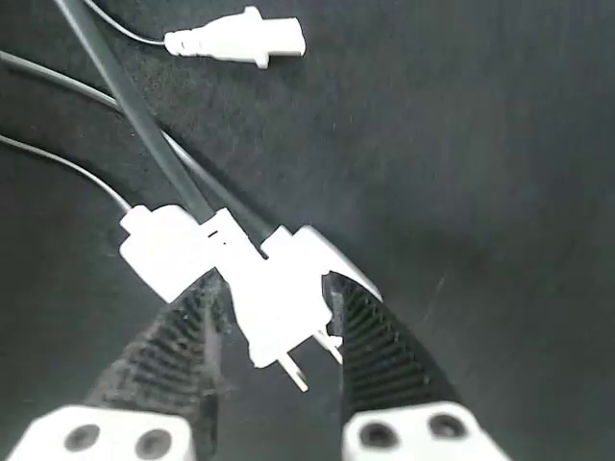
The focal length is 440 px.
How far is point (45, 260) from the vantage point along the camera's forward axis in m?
0.196

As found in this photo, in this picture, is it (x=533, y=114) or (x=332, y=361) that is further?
(x=332, y=361)

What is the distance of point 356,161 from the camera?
19.5cm

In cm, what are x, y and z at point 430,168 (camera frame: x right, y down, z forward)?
(5.8, -2.5, 19.8)

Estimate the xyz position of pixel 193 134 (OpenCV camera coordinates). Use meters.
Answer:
(-0.046, -0.038, 0.186)

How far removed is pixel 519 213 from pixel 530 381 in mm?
93

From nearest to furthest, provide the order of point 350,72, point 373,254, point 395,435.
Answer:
point 395,435, point 350,72, point 373,254

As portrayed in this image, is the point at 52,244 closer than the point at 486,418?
Yes

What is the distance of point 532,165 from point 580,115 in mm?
30

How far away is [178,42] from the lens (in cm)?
17.1

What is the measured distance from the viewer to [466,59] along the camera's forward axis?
187 millimetres

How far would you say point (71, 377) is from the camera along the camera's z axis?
21.3cm

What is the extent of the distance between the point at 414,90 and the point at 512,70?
4.4 centimetres

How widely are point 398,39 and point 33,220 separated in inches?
6.87

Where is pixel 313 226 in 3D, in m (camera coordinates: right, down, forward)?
(0.005, 0.001, 0.200)

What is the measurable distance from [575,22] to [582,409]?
0.648 ft

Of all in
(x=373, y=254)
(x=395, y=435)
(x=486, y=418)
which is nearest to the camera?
(x=395, y=435)

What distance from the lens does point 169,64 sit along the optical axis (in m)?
0.179

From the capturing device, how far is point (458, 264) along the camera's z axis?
0.692 feet

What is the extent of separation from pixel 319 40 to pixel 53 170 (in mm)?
125

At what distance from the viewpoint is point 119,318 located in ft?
0.676

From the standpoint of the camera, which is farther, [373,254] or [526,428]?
[526,428]

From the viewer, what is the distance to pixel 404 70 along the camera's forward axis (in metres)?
0.187
